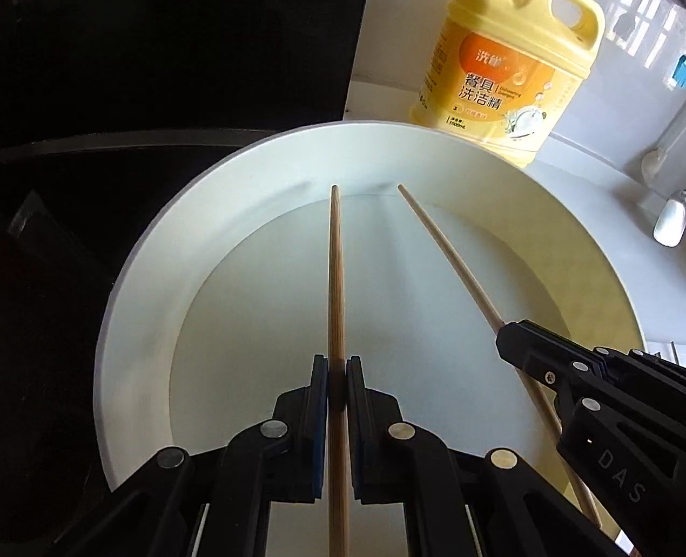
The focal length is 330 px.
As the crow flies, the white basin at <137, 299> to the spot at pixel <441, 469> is 128 millimeters.
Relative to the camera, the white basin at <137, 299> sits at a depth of 121 millimeters.
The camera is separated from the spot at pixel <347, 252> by 203 millimeters.
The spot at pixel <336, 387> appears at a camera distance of 113 millimeters.
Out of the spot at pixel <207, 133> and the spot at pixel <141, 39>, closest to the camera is the spot at pixel <141, 39>.
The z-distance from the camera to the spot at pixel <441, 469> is 62 millimeters.
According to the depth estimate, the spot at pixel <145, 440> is 108 millimeters from the camera.
